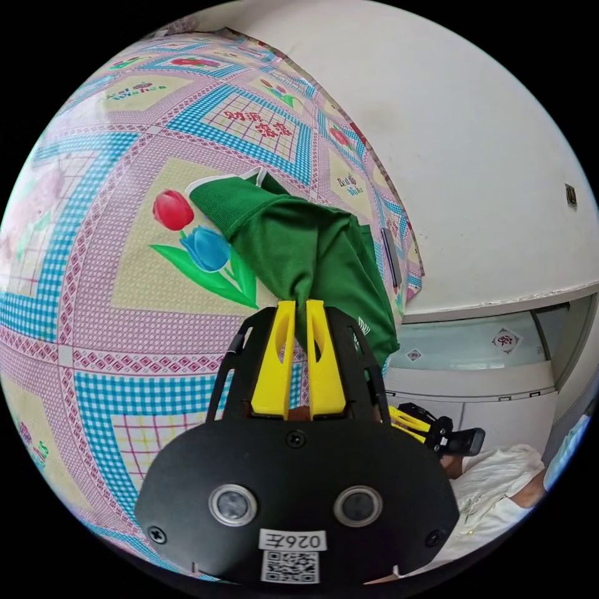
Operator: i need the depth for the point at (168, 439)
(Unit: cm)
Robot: That's 10.7 centimetres.
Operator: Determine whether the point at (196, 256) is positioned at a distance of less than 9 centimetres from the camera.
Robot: No
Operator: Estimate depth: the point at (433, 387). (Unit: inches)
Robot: 60.1 inches from the camera.
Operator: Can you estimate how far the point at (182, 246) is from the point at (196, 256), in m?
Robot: Just about 0.016 metres.
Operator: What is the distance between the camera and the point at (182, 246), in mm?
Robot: Looks like 136 millimetres.
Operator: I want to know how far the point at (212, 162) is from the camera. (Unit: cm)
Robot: It's about 15.0 centimetres away.
